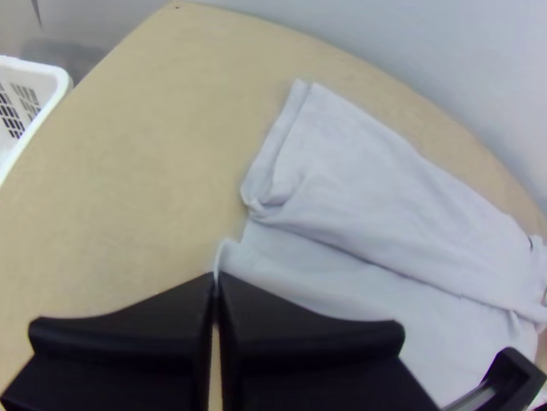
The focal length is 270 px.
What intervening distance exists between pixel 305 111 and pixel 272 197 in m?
0.122

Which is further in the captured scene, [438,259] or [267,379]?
[438,259]

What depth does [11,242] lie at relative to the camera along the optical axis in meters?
0.156

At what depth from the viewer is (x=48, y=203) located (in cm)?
18.0

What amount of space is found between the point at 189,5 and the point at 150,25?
0.286ft

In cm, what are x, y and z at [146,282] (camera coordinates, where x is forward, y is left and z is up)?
(18.3, 9.4, -5.9)

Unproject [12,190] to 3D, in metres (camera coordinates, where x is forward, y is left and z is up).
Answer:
(0.172, 0.248, 0.017)

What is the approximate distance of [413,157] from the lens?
0.310 metres

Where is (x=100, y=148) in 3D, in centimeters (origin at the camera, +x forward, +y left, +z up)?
(21.3, 15.8, 5.5)

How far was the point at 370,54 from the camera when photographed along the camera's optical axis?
1.238 feet

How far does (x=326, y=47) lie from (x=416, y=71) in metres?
0.163

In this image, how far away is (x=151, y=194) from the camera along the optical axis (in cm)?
20.9

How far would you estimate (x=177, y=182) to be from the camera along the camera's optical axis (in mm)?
220

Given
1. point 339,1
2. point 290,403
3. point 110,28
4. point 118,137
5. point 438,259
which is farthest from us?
point 110,28

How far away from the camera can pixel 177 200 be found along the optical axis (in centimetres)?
21.4

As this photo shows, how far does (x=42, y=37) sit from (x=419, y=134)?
0.860 metres

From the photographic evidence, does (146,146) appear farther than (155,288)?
Yes

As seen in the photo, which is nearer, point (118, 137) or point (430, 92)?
point (118, 137)

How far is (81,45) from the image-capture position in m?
0.434

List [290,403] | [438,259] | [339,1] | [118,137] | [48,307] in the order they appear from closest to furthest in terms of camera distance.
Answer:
[290,403]
[48,307]
[118,137]
[438,259]
[339,1]

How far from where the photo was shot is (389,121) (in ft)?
1.063

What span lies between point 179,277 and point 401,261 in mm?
207

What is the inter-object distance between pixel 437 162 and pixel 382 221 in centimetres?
15.6
